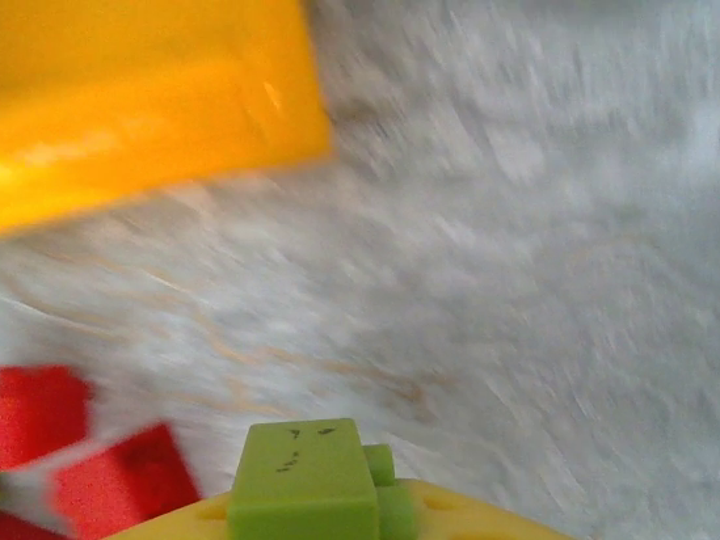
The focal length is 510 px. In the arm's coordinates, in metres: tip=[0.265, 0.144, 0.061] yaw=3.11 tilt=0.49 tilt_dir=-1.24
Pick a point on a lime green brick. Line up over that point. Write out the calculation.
Lime green brick: pixel (302, 524)
Going straight down, the gripper lands at: (326, 508)
Offset right in the picture ≈ 0.002 m
Offset up in the picture ≈ 0.007 m, ignoring height (the point only appears below the landing spot because of the viewpoint)
Picture right, in the arm's axes = (cos(yaw), sin(yaw)) = (cos(3.11), sin(3.11)) = (-1.000, 0.032)
Picture up, in the arm's axes = (-sin(yaw), cos(yaw)) = (-0.032, -1.000)
Move = offset right × picture right + offset up × picture up = 0.002 × (-1.000, 0.032) + 0.007 × (-0.032, -1.000) = (-0.002, -0.007) m
Target = tip + move = (0.265, 0.144) + (-0.002, -0.007) = (0.263, 0.137) m
Distance to move = √((-0.002)² + (-0.007)²) = 0.007 m
Already lined up (within 0.02 m)? 0.007 < 0.02, so yes
